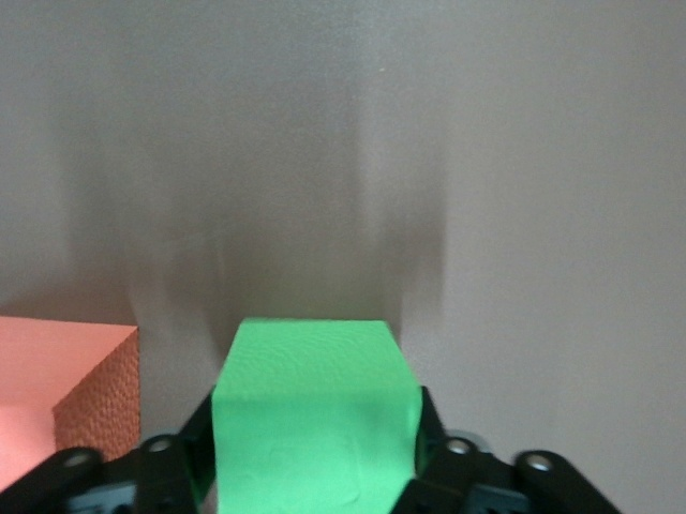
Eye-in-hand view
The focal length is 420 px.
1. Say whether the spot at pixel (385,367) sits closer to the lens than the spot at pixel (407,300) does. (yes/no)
yes
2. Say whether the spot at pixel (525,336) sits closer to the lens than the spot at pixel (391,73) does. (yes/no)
no
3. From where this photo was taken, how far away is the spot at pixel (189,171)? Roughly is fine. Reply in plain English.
That's 6 in.
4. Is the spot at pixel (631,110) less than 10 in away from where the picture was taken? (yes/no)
yes
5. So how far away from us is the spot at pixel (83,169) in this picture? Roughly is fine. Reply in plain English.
Maybe 6 in.
